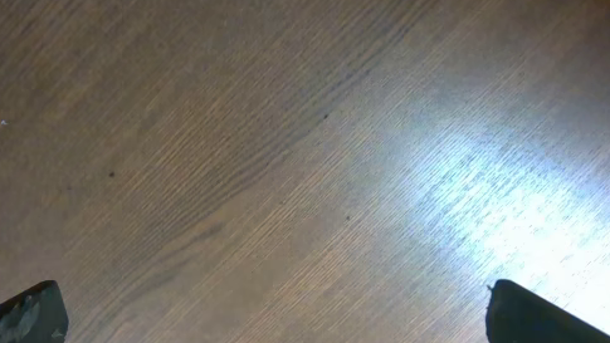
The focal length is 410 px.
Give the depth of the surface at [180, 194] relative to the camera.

290 millimeters

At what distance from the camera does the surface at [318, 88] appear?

289 millimeters

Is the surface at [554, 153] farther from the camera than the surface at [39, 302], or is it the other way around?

the surface at [554, 153]

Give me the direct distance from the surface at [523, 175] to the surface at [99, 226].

326 millimeters

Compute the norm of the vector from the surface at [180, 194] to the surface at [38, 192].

98 millimeters

